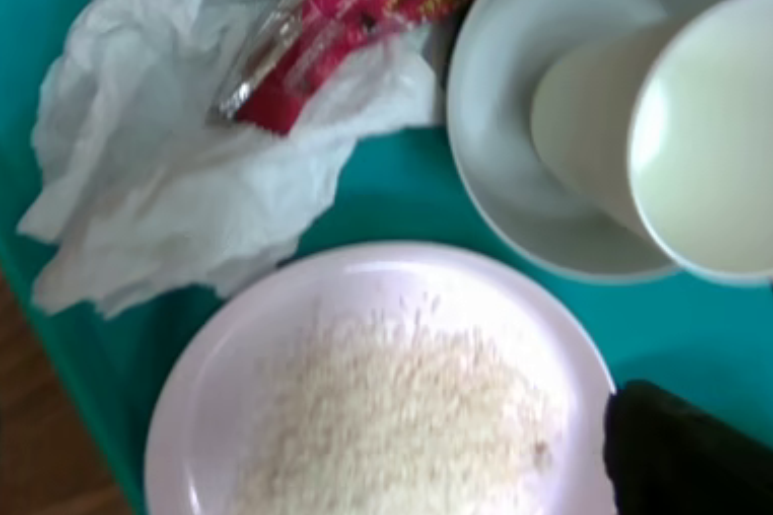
Operator: Give the lateral move that would center the gripper on the teal tray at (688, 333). Answer in inches.
Robot: right by 6.3 inches
Operator: Give me the side offset to the plate at (435, 284), measured from the fingertips. Answer in inches.
Robot: right by 2.0 inches
Operator: Would the teal tray remain out ahead of the end effector after it moves 10 inches forward?
Robot: no
Operator: What's the forward offset of the plate at (435, 284) from the fingertips along the tool axis in inches?
Robot: about 5.4 inches
